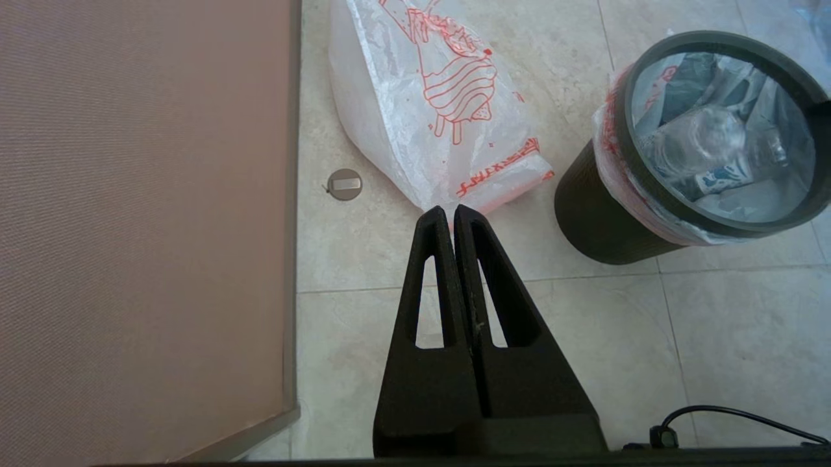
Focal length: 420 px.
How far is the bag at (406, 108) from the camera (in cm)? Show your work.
Actual span ≈ 28.0 cm
Edge pixels: (352, 140), (496, 58)
Span in the image = sqrt((496 - 352)^2 + (140 - 58)^2) = 166 px
Depth = focal length * actual span / span in the image = 420 * 28.0 / 166 = 70.8 cm
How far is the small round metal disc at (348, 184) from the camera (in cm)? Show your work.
Actual span ≈ 5.8 cm
Edge pixels: (328, 184), (361, 184)
Span in the image = 361 - 328 = 33 px
Depth = focal length * actual span / span in the image = 420 * 5.8 / 33 = 73.8 cm
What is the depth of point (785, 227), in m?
0.432
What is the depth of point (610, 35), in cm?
88.4
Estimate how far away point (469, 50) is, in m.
0.702
